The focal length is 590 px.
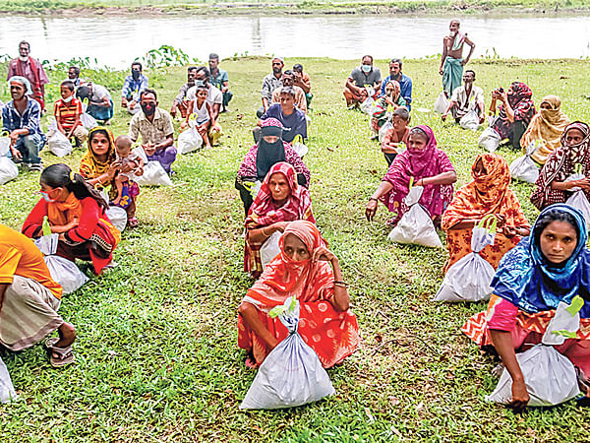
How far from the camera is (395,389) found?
149 inches

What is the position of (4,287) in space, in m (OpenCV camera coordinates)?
(-1.78, 0.41, 3.55)

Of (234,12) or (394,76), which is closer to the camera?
(394,76)

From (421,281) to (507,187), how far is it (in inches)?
42.6

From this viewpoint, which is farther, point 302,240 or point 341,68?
point 341,68

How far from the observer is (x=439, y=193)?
6154 millimetres

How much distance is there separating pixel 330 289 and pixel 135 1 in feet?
164

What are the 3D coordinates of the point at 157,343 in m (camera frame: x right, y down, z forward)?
(-1.01, 0.89, 4.28)

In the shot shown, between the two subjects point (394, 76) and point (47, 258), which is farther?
point (394, 76)

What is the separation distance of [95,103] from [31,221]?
7.02 meters

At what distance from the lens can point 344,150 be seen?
9352 millimetres

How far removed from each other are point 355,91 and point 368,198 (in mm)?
5752

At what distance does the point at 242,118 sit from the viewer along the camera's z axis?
39.0 feet

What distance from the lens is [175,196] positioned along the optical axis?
7.47 m

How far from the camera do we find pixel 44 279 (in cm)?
394

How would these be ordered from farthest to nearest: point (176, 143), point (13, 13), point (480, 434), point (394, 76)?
1. point (13, 13)
2. point (394, 76)
3. point (176, 143)
4. point (480, 434)

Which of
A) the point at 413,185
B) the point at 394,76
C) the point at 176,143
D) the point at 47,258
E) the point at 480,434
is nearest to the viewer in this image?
the point at 480,434

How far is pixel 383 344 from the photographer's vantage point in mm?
4282

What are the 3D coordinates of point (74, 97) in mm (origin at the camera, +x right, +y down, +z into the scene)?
(-3634, -2031, 9567)

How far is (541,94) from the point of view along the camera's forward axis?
1301 centimetres

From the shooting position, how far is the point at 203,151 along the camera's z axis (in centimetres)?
947

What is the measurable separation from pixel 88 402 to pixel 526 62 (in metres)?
17.7

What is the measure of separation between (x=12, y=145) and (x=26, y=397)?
18.1 ft
